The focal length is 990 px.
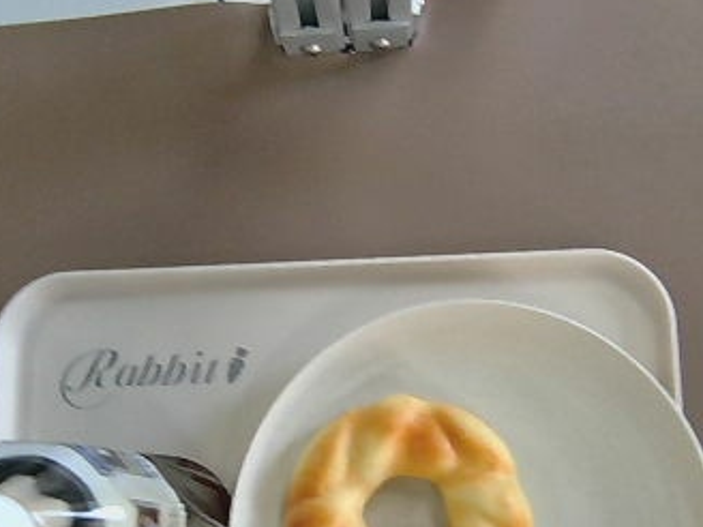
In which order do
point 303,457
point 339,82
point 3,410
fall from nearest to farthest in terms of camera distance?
point 303,457
point 3,410
point 339,82

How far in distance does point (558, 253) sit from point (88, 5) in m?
0.347

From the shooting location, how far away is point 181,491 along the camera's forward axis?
0.401 meters

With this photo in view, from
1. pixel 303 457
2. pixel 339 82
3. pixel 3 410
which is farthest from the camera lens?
pixel 339 82

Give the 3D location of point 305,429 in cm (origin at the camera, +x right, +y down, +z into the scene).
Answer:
(-2.0, 7.3, 43.1)

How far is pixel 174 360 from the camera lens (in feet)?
1.489

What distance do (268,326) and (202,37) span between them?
0.150 metres

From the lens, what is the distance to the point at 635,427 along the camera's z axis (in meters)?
0.420

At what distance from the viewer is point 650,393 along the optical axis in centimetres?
41.5

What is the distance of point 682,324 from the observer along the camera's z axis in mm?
439

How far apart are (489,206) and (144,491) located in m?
0.208

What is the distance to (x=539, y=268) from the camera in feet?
1.468

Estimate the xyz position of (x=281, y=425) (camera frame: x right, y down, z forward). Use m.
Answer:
(-0.030, 0.071, 0.428)

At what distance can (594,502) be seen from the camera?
417 mm

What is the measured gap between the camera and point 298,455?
425mm

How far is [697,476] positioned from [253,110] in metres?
0.261

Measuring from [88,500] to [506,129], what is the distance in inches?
10.31

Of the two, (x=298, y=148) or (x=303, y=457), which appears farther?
(x=298, y=148)

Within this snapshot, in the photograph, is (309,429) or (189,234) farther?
(189,234)

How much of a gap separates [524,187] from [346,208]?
0.272 ft

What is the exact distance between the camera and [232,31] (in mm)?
493

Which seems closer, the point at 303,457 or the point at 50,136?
the point at 303,457

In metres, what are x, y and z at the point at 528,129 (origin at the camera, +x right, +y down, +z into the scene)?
(0.083, -0.062, 0.470)
